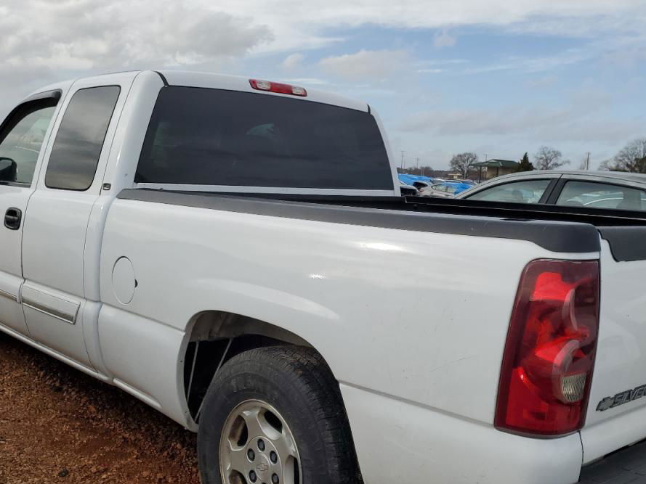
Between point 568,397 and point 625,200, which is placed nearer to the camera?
point 568,397

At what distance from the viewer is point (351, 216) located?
2.22 meters

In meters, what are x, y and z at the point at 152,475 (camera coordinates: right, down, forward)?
(-0.84, 1.16, 3.43)

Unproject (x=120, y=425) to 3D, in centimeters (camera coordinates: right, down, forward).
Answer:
(-117, 107, 404)

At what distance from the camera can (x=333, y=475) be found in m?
2.17

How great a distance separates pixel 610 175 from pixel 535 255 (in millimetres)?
4250

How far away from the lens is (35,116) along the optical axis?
14.7ft

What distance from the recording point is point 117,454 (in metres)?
3.66

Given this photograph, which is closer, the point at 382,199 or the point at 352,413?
the point at 352,413

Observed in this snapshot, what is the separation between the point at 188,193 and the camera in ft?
10.4

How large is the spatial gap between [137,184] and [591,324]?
7.74ft

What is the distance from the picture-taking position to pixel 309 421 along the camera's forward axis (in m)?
2.22

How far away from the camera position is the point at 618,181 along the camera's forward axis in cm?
549

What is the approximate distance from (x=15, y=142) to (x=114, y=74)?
1245 mm

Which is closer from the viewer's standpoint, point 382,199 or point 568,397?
point 568,397

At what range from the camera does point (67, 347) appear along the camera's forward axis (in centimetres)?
370

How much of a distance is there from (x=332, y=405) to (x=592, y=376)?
84 centimetres

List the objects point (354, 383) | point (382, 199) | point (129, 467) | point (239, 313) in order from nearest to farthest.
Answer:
1. point (354, 383)
2. point (239, 313)
3. point (129, 467)
4. point (382, 199)

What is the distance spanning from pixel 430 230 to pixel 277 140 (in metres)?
2.06

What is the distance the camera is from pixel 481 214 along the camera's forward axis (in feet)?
12.5

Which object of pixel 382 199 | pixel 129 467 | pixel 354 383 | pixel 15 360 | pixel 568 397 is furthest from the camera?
pixel 15 360

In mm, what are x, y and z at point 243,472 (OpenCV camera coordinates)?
(-297, 861, 2554)

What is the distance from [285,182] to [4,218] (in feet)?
5.64
